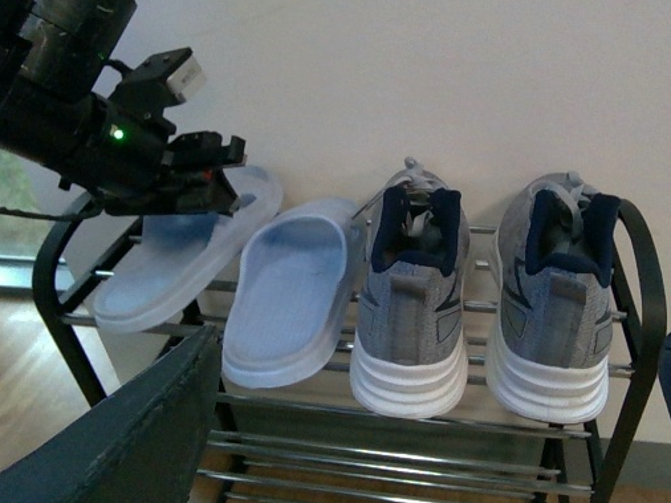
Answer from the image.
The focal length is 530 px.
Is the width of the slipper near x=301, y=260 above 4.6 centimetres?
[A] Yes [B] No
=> A
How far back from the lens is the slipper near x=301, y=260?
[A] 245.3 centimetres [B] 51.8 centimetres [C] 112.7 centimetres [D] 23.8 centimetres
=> B
